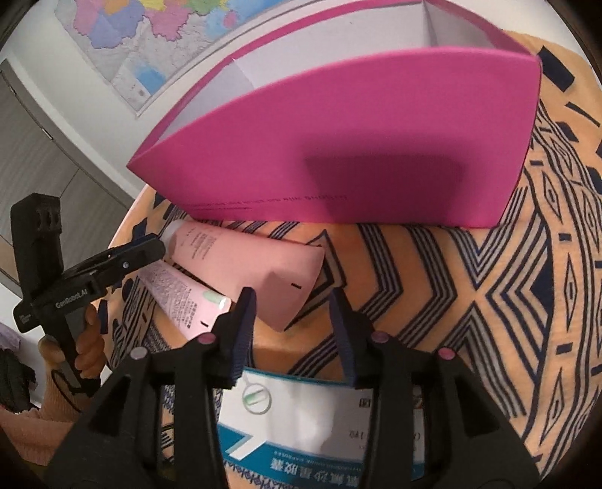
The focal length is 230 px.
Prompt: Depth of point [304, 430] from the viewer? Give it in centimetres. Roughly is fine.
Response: 8 cm

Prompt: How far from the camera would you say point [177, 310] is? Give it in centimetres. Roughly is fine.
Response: 16 cm

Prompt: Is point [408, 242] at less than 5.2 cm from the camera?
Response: nope

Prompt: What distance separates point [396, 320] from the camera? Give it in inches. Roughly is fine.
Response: 4 in

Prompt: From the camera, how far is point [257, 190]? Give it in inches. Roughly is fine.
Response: 6 in

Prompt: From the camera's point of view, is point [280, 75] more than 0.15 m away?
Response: yep

